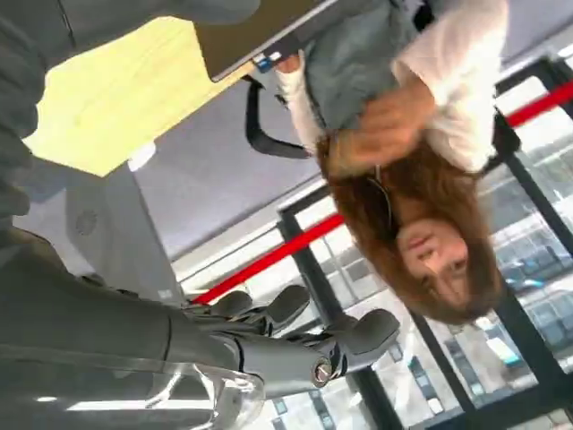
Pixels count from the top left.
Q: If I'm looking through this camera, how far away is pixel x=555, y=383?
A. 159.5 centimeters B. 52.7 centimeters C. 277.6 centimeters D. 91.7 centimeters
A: C.
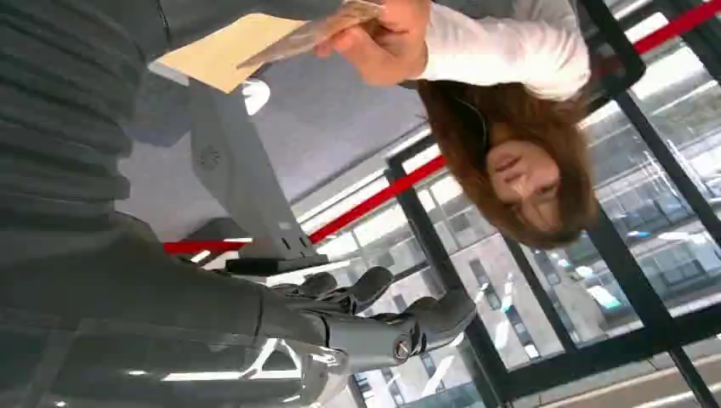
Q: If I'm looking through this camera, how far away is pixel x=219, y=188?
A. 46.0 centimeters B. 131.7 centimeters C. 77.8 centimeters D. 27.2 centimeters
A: B.
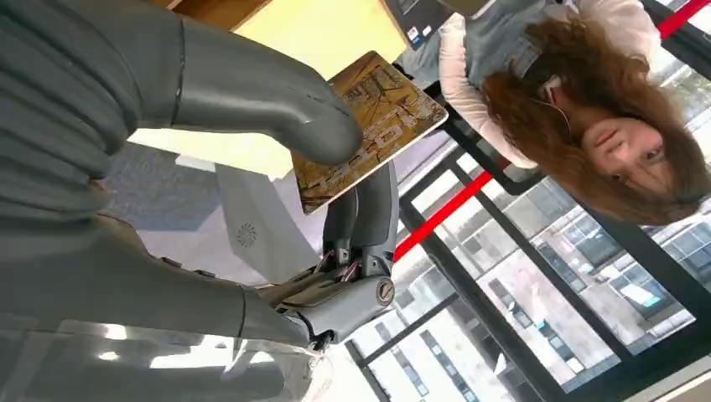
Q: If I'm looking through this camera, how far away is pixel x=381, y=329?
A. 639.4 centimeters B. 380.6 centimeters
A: B.
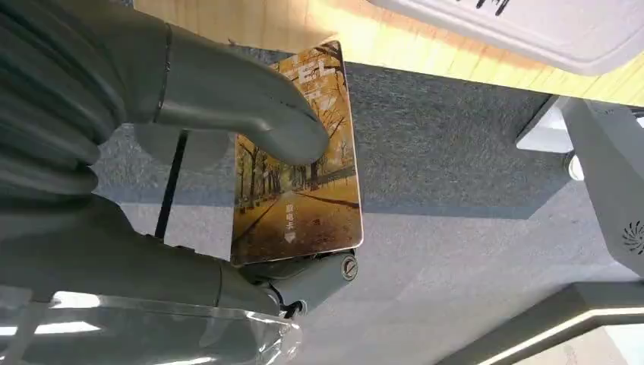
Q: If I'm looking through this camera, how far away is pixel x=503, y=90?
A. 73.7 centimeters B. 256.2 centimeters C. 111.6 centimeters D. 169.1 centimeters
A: C.
